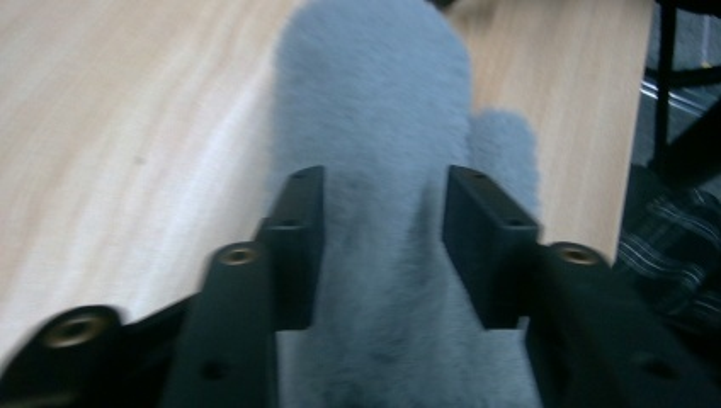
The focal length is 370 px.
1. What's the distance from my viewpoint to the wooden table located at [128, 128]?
It's 18.1 centimeters away.
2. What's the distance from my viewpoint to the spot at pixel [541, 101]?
It's 21.5 centimeters away.
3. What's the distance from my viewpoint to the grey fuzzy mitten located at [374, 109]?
It's 16.3 centimeters away.
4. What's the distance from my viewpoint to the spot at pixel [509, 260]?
It's 7.9 centimeters away.
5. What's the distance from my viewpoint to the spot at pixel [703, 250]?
It's 27.3 centimeters away.
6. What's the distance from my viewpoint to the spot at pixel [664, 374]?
It's 5.0 centimeters away.
